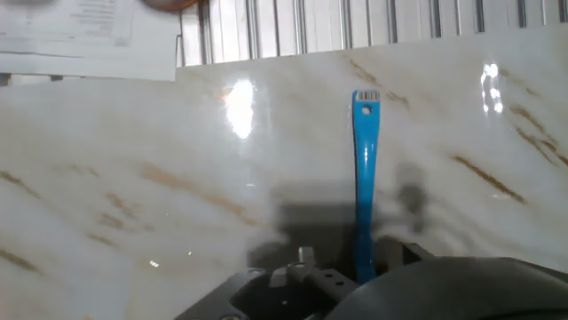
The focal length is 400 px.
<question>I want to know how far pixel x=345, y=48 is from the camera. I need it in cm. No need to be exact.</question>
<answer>35 centimeters.</answer>
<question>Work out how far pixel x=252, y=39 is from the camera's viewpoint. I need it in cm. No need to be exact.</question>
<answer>35 centimeters.</answer>
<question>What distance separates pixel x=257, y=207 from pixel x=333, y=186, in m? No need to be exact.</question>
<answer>0.07 meters.</answer>
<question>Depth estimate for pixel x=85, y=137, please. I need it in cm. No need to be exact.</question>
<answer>34 centimeters.</answer>
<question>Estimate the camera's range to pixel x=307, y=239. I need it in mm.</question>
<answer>356 millimeters.</answer>
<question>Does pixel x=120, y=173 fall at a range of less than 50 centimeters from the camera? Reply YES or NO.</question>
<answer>YES.</answer>
